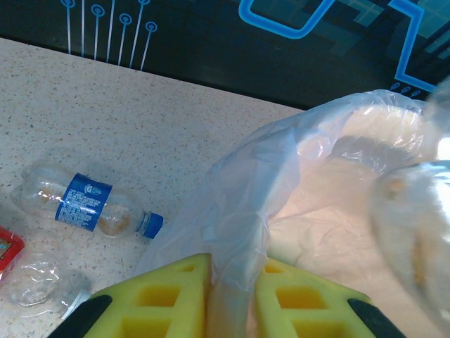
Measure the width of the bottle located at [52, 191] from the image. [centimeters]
5
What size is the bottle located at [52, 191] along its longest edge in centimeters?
16
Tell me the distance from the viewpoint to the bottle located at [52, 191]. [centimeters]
29
